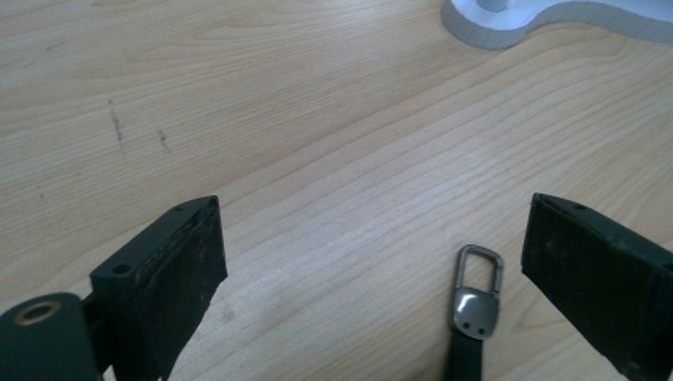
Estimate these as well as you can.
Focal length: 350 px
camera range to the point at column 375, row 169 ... 7.4 in.
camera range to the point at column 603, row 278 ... 2.8 in.
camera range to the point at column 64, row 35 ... 8.4 in.
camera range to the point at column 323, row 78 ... 8.3 in.
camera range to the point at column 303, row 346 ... 6.0 in.
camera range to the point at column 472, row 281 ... 6.5 in.
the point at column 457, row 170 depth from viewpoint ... 7.4 in.
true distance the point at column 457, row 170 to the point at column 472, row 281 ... 2.3 in.
